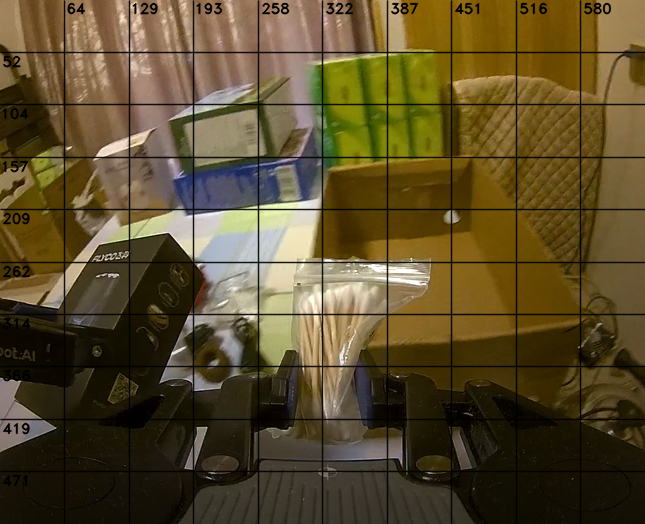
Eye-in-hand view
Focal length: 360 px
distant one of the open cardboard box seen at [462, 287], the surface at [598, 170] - the surface at [598, 170]
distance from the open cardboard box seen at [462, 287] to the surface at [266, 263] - 30 cm
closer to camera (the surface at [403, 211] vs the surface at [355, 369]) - the surface at [355, 369]
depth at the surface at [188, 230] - 72 cm
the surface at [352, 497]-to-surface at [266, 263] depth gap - 53 cm
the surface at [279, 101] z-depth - 72 cm
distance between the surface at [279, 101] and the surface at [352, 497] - 78 cm
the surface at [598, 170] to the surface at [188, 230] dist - 100 cm
